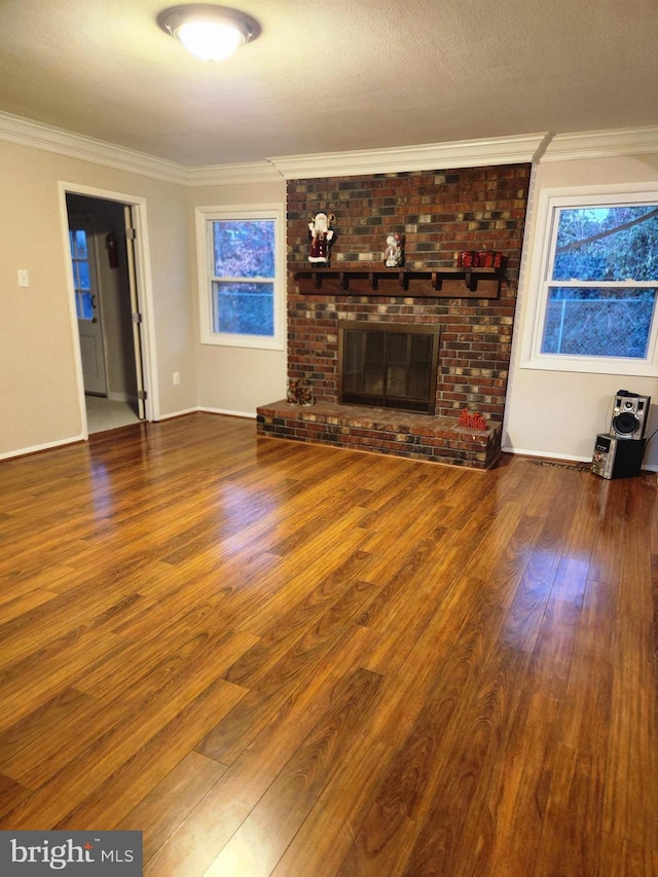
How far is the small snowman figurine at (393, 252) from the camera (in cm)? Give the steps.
Edges: (393, 233), (392, 268)
Real span ≈ 29.5 cm
Span in pixels = √((393 − 392)² + (268 − 233)²) = 35 px
Focal length ≈ 540 px
Depth = focal length × real span ÷ span in pixels = 540 × 29.5 ÷ 35 = 455.1 cm
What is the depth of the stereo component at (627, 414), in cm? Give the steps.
Edges: (632, 392), (624, 438)
Real span ≈ 33.8 cm
Span in pixels = √((632 − 624)² + (438 − 392)²) = 47 px
Depth = focal length × real span ÷ span in pixels = 540 × 33.8 ÷ 47 = 388.3 cm
